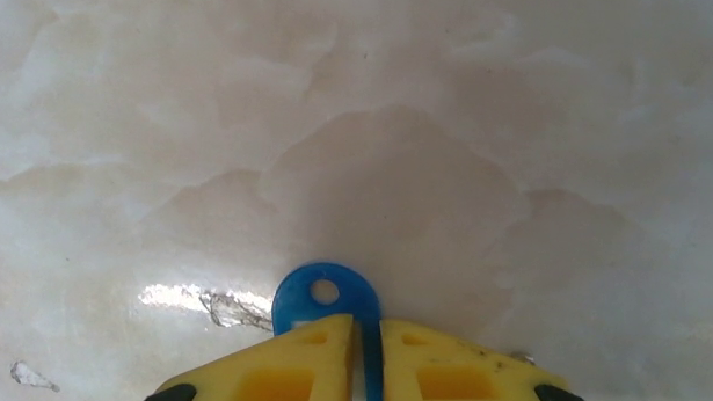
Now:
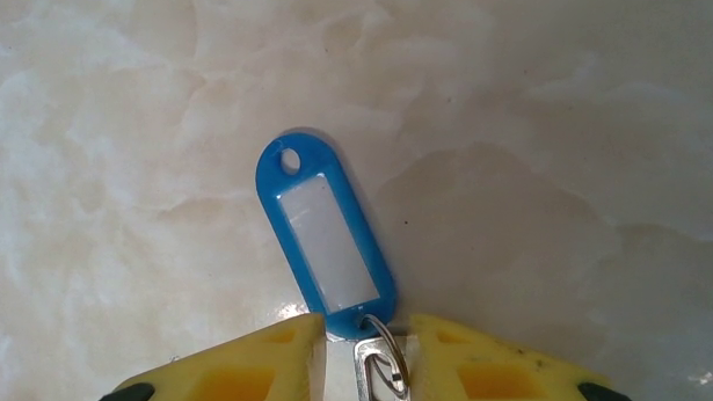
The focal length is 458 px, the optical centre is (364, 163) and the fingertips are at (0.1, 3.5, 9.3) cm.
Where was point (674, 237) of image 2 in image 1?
[576, 201]
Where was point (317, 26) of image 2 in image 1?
out of view
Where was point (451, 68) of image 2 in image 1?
[369, 21]
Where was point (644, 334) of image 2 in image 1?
[545, 295]
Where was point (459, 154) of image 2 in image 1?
[375, 117]
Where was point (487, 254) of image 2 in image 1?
[400, 222]
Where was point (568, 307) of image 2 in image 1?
[478, 273]
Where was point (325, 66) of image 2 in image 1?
[219, 8]
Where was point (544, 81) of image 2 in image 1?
[465, 42]
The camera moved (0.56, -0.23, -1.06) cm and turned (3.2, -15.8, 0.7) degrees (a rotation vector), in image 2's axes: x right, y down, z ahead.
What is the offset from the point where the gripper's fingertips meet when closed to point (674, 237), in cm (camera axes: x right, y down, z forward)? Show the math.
Match in image 1: (576, 201)
Lens distortion: small
With the camera's turn undone = (576, 201) rotated by (-3.2, 15.8, -0.7) degrees = (760, 233)
Parallax in x = 760 - 674 = 86 px
Pixels from centre = 760 - 364 = 396 px
Depth = (focal length * move right - pixels from centre * move ahead) / parallax = (458 * 0.56 - 396 * (-1.06)) / 86 = (256.48 - (-419.76)) / 86 = 676.24 / 86 = 7.9 cm
Right of the camera = (x - centre x) * depth / focal length = (674 - 364) * 7.9 / 458 = 5.3 cm
Down from the camera = (y - centre y) * depth / focal length = (237 - 163) * 7.9 / 458 = 1.3 cm
From the fingertips = (right, down, depth) - fingertips = (5.3, 1.3, 7.9) - (0.1, 3.5, 9.3) = (5.2, -2.2, -1.4) cm
Between the fingers? no
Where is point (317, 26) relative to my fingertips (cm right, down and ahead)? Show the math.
Match in image 1: out of view, so can't triangulate
Depth by eye ~ 9.9 cm
Right of the camera = (x - centre x) * depth / focal length = (317 - 364) * 9.9 / 458 = -1.0 cm
Down from the camera = (y - centre y) * depth / focal length = (26 - 163) * 9.9 / 458 = -3.0 cm
From the fingertips = (right, down, depth) - fingertips = (-1.0, -3.0, 9.9) - (0.1, 3.5, 9.3) = (-1.1, -6.5, 0.6) cm
Between the fingers? no
